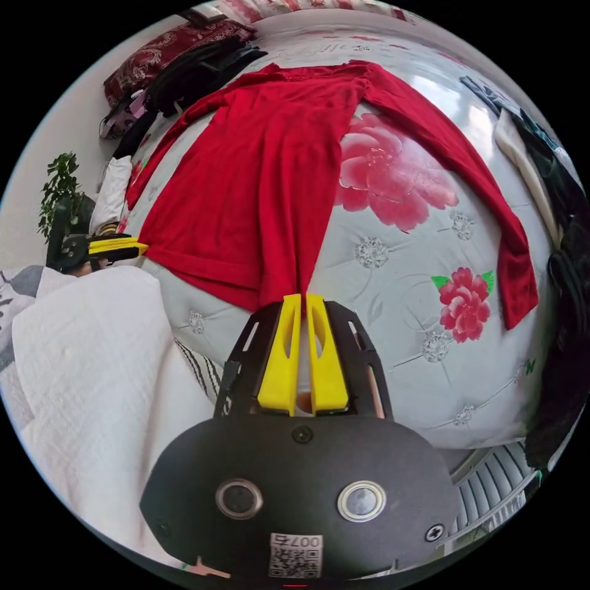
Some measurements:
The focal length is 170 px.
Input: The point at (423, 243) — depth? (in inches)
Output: 6.0 in
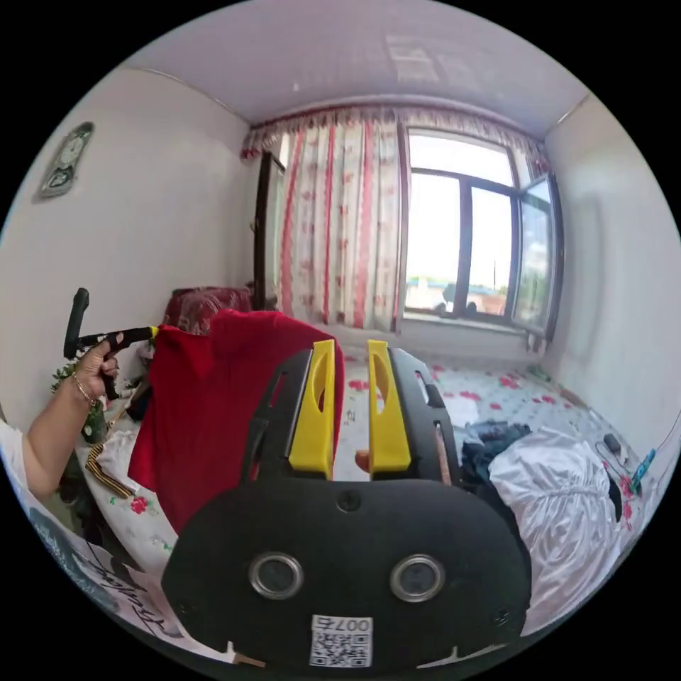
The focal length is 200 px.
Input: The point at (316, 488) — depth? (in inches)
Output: 1.9 in
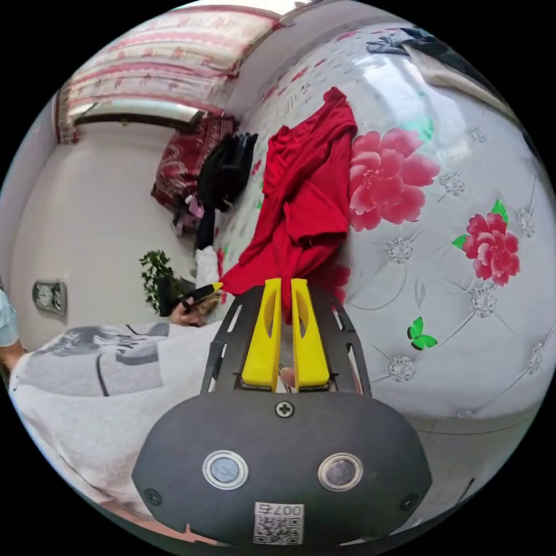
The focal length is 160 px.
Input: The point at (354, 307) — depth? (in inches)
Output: 8.9 in
